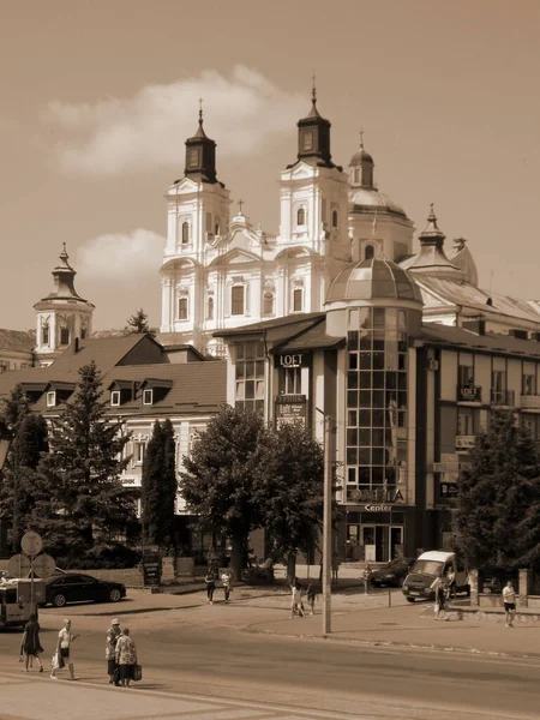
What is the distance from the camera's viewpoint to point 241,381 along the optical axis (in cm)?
7719

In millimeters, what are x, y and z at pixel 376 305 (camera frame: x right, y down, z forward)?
(5438, -2796, 72312)

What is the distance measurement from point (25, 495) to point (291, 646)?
3234cm

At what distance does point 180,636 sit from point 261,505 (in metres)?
17.0

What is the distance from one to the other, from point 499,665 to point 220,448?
27.9 meters

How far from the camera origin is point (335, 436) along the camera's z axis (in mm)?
72750

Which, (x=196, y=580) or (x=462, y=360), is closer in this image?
(x=196, y=580)

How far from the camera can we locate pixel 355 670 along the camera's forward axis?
33.5 meters

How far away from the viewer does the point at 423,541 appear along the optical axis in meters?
72.4

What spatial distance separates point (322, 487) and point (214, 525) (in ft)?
16.8

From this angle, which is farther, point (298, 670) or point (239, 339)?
point (239, 339)

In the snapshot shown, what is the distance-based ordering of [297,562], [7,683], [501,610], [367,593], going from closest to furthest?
[7,683] → [501,610] → [367,593] → [297,562]

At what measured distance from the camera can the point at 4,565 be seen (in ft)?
229

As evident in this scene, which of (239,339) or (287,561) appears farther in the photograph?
(239,339)

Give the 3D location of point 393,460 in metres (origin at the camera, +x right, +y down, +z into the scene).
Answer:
(6.28, 5.11, 72.06)

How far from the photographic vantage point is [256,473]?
60.3 m

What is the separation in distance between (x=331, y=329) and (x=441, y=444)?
8243 millimetres

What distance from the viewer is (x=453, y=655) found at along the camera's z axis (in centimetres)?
3794

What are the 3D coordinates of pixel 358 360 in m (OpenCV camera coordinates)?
(4.52, 0.03, 72.38)

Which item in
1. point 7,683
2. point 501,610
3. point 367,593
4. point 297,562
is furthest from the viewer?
point 297,562

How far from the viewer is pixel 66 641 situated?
3100cm

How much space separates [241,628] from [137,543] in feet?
75.8

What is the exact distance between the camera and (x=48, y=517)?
66.1m
